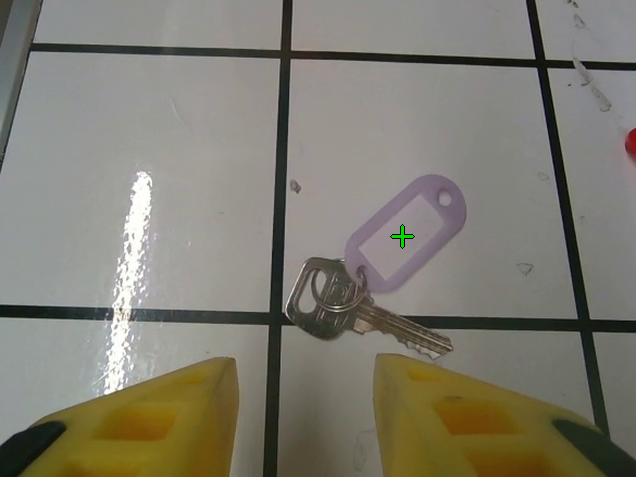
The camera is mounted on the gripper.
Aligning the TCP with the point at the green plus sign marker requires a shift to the right.
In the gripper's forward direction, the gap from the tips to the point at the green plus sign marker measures 6.0 centimetres.
